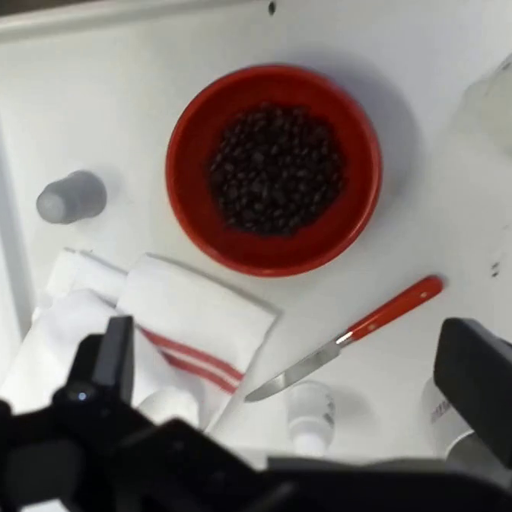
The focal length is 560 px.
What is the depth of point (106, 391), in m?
0.117
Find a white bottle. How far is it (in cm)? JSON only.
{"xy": [310, 414], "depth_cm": 50.2}
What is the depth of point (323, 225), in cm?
46.1
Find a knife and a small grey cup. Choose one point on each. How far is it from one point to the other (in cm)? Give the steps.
Knife: at (347, 338), depth: about 50.5 cm
Small grey cup: at (71, 197), depth: about 48.2 cm
Difference in the image plane: about 27.5 cm
Depth difference = 50.5 - 48.2 = 2.3 cm
Straight-line distance = sqrt(difference in the image plane^2 + depth difference^2) = sqrt(27.5^2 + 2.3^2) = 27.6 cm
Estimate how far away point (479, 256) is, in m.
0.453
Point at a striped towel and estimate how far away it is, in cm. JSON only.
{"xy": [192, 304], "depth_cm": 53.0}
